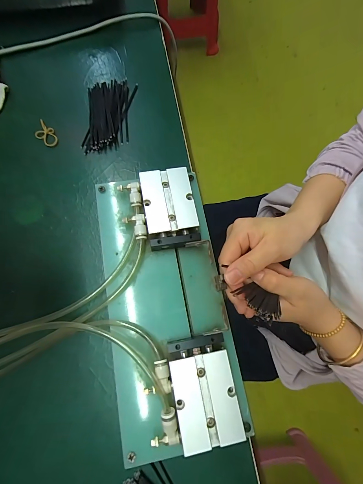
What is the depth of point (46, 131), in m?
0.303
